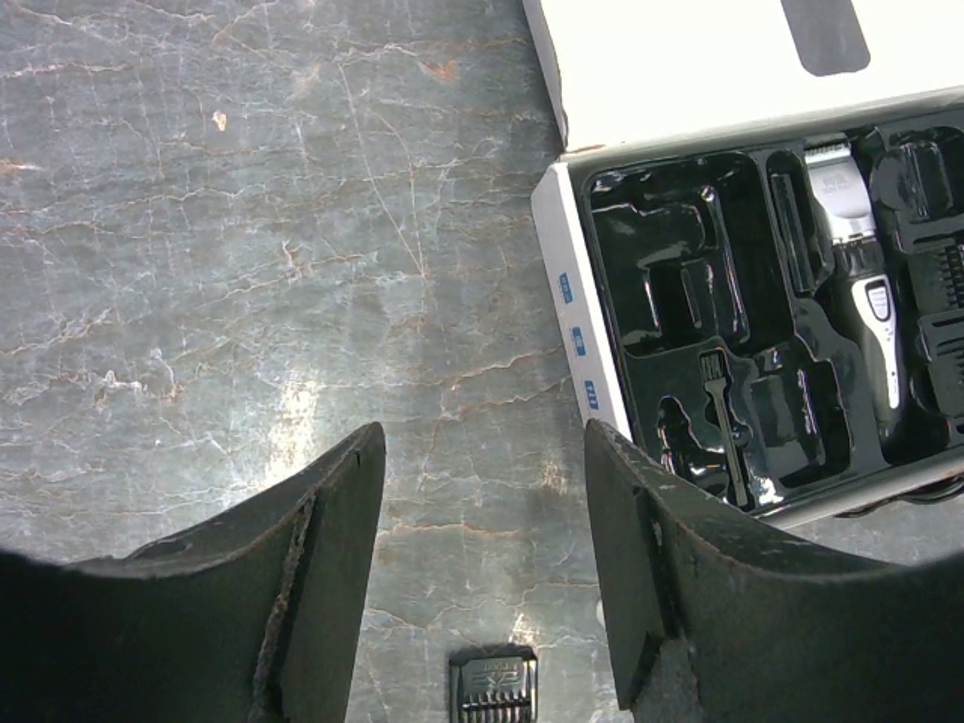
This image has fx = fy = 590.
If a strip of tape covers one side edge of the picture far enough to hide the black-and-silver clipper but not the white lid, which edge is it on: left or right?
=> right
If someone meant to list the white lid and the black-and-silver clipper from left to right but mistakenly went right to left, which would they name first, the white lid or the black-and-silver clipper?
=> the black-and-silver clipper
